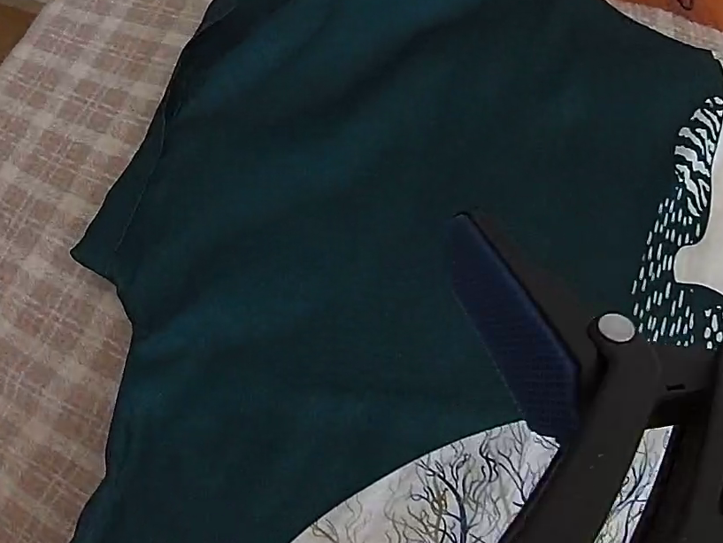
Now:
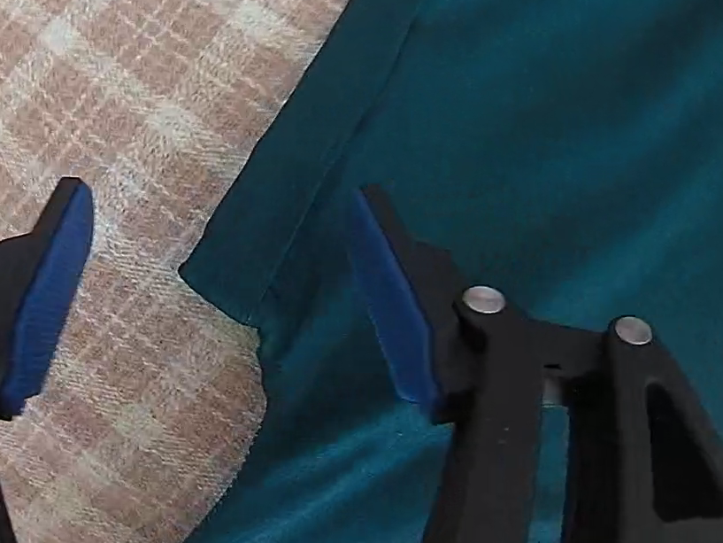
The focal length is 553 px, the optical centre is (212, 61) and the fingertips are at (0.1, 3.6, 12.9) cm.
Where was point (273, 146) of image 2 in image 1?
[112, 202]
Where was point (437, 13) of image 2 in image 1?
[194, 116]
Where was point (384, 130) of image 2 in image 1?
[169, 182]
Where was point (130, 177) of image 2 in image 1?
[53, 236]
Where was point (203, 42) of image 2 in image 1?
[82, 160]
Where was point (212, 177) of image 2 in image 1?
[88, 225]
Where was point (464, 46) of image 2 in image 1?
[209, 129]
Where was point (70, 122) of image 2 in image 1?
[19, 215]
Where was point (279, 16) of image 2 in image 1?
[119, 139]
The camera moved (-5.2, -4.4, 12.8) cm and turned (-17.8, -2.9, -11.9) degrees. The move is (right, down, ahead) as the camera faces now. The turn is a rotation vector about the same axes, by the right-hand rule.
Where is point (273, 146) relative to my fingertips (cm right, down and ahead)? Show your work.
In image 1: (112, 202)
Lens distortion: small
Corrected for the turn = (112, 202) rotated by (17.8, 2.9, 11.9) degrees = (134, 8)
Shift in x = 134 - 273 = -139 px
Pixels from centre = 134 - 212 = -78 px
Depth = (focal length * move right - pixels from centre * move ahead) / shift = (553 * (-5.2) - (-78) * 12.8) / (-139) = (-2875.6 - (-998.4)) / (-139) = -1877.2 / (-139) = 13.5 cm
Right of the camera = (x - centre x) * depth / focal length = (273 - 212) * 13.5 / 553 = 1.5 cm
Down from the camera = (y - centre y) * depth / focal length = (146 - 61) * 13.5 / 553 = 2.1 cm
From the fingertips = (right, down, depth) - fingertips = (1.5, 2.1, 13.5) - (0.1, 3.6, 12.9) = (1.4, -1.5, 0.6) cm
If I closed now, would that point be between the fingertips? maybe
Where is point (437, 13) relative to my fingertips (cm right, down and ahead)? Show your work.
In image 1: (194, 116)
Lens distortion: small
Corrected for the turn = (194, 116) rotated by (17.8, 2.9, 11.9) degrees = (229, -59)
Shift in x = 229 - 437 = -208 px
Pixels from centre = 229 - 212 = 17 px
Depth = (focal length * move right - pixels from centre * move ahead) / shift = (553 * (-5.2) - 17 * 12.8) / (-208) = (-2875.6 - 217.6) / (-208) = -3093.2 / (-208) = 14.9 cm
Right of the camera ~ 6.5 cm
Down from the camera ~ -1.4 cm
From the fingertips = (right, down, depth) - fingertips = (6.5, -1.4, 14.9) - (0.1, 3.6, 12.9) = (6.4, -5.0, 2.0) cm
If I closed now, would that point be between the fingertips? no
